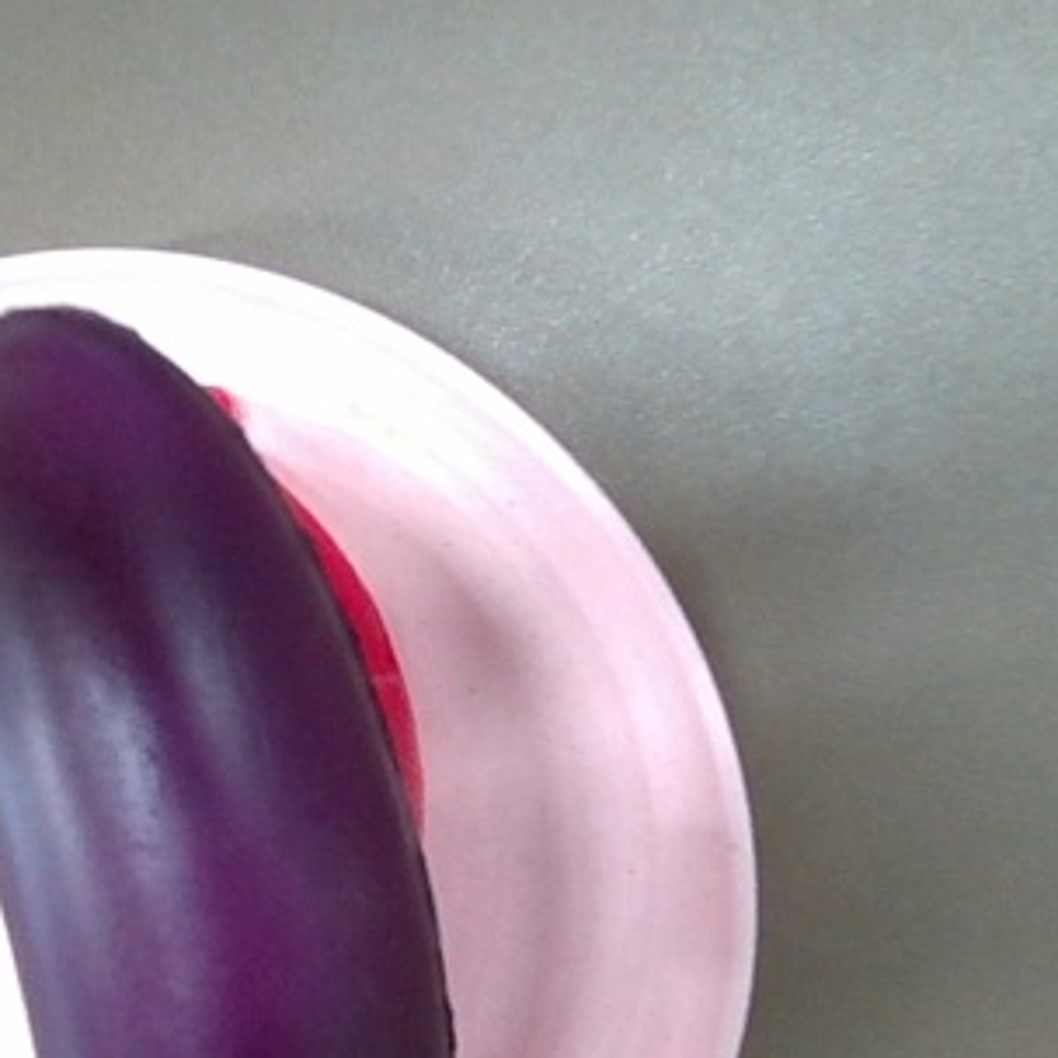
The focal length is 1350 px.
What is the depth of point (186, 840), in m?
0.12
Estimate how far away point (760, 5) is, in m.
0.20
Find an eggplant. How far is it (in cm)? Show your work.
Position in the image: (158, 694)
Edges: (12, 937), (423, 863)
Apparent span = sqrt((423 - 12)^2 + (937 - 863)^2) = 418 px
Real span: about 4.0 cm
Depth = focal length * real span / apparent span = 1350 * 4.0 / 418 = 12.9 cm
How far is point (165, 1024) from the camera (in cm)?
12.0
